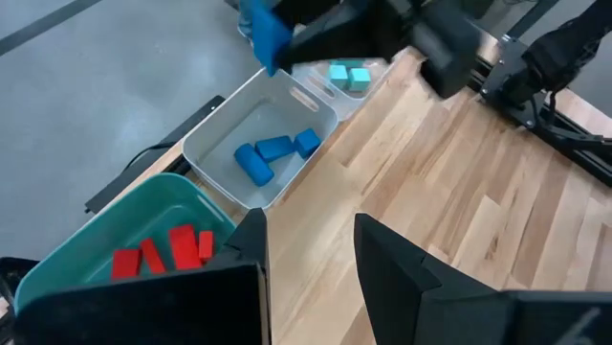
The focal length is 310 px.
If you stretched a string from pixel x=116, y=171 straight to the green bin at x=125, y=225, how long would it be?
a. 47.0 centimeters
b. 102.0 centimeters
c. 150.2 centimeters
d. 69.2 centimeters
b.
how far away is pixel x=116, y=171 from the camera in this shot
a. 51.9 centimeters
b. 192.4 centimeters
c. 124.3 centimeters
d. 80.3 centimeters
c.
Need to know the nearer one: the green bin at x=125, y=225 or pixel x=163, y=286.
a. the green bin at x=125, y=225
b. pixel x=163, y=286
b.
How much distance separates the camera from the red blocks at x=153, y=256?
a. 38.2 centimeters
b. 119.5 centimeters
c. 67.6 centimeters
a.
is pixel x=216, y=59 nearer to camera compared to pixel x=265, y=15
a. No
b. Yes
a.
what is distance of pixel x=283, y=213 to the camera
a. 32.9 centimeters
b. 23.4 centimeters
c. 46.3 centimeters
c.
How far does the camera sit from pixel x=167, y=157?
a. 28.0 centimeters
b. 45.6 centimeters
b.
